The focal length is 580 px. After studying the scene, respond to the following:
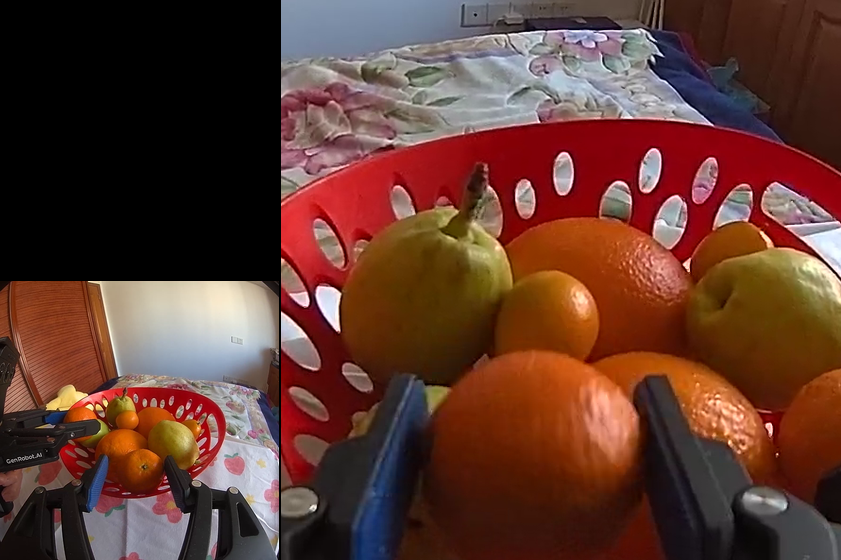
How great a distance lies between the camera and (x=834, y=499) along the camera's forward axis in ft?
0.386

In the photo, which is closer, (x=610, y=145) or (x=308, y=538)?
(x=308, y=538)

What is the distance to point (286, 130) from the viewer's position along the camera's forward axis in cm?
90.4

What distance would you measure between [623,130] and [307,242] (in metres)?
0.153

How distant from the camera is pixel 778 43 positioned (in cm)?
157.7

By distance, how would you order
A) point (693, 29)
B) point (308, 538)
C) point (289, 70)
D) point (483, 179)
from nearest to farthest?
point (308, 538)
point (483, 179)
point (289, 70)
point (693, 29)

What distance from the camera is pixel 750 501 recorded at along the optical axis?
3.12 inches

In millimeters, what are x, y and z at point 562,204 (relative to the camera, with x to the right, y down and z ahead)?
(1, -36, 276)

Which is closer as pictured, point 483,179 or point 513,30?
point 483,179

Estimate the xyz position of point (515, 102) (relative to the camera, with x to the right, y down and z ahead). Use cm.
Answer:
(-8.4, -33.3, 105.5)

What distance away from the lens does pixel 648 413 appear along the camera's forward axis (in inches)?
4.27

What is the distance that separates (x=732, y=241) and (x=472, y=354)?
12.0 centimetres

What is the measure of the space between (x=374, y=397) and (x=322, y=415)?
0.032 metres

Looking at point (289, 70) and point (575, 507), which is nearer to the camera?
point (575, 507)

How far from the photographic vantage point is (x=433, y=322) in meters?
0.176

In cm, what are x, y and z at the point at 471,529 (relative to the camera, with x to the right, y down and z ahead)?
(-1.5, 4.4, 9.5)

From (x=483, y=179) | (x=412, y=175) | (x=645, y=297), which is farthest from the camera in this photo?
(x=412, y=175)

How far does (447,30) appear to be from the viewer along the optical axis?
6.202 feet

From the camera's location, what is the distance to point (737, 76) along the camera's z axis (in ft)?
5.859

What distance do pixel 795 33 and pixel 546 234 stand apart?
161.6cm

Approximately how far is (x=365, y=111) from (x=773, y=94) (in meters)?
1.259

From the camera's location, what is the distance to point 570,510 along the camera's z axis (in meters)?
0.094

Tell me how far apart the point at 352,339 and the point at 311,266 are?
3.6cm
